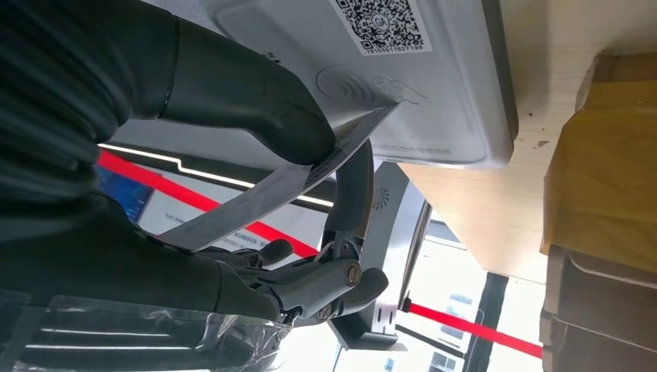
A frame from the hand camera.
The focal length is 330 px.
At which pixel can you see any grey card reader, and how far away, in cm?
Answer:
[434, 86], 11.0 cm
